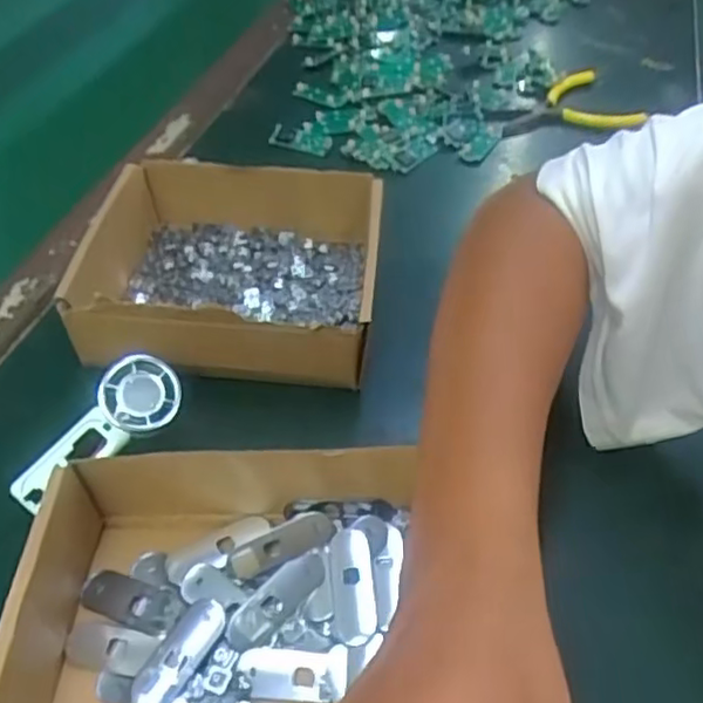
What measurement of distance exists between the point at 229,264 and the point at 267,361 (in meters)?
0.11

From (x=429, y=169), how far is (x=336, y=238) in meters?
0.12

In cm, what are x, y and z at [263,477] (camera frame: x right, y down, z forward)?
(-4.0, 5.7, 33.2)

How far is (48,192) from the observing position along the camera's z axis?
1100 mm

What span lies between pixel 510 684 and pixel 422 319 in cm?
29.1

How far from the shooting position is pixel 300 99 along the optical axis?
63.4 cm

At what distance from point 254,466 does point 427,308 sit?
0.18 meters

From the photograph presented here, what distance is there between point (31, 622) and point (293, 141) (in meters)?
0.41

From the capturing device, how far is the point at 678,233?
0.991 ft

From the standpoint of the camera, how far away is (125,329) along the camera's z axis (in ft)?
1.26

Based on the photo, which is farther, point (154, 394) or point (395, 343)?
point (395, 343)

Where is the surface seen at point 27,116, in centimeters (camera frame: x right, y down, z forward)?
(-43.1, -31.2, 97.8)

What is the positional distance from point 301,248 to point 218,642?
0.855 feet

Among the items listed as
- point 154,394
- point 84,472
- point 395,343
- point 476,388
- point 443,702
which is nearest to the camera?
point 443,702

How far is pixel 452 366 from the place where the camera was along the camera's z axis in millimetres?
302

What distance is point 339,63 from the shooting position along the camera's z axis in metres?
0.68

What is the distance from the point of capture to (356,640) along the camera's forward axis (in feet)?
0.99

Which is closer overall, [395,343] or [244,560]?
[244,560]

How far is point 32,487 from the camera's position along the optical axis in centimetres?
34.6

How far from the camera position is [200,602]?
0.31 m

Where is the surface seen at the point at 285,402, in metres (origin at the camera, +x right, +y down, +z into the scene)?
(-0.038, 0.029, 0.418)

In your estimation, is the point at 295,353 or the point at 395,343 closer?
the point at 295,353

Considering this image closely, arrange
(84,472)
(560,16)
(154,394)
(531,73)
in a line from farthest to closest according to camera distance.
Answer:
1. (560,16)
2. (531,73)
3. (154,394)
4. (84,472)
